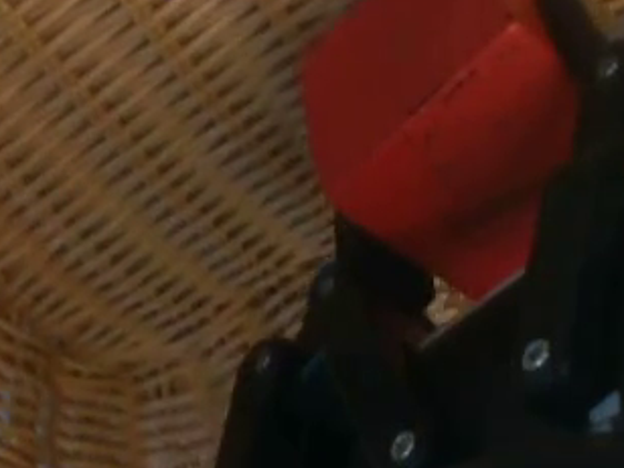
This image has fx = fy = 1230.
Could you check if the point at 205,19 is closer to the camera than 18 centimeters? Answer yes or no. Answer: No
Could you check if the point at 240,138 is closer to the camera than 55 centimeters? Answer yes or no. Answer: Yes
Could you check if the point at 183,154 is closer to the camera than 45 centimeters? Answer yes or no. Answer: Yes
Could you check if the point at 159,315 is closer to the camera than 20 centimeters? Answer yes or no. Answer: No
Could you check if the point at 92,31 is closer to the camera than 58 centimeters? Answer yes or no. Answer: Yes
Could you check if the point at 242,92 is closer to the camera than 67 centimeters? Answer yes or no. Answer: Yes
